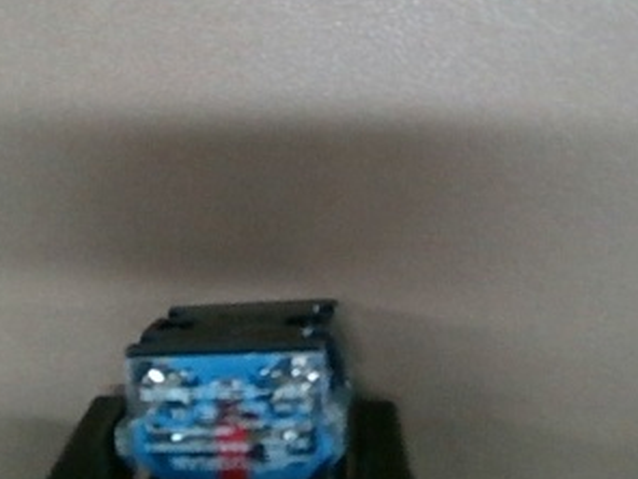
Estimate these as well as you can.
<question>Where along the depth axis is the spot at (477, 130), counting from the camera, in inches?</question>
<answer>roughly 5.9 in</answer>
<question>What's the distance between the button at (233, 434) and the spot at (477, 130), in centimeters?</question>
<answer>roughly 6.7 cm</answer>
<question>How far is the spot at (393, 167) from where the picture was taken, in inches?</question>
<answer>roughly 6.0 in</answer>
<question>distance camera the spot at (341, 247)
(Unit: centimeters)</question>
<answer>roughly 15.6 cm</answer>
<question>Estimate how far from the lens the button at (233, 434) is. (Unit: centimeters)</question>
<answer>roughly 13.9 cm</answer>
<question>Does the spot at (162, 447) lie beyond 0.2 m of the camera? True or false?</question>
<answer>false</answer>
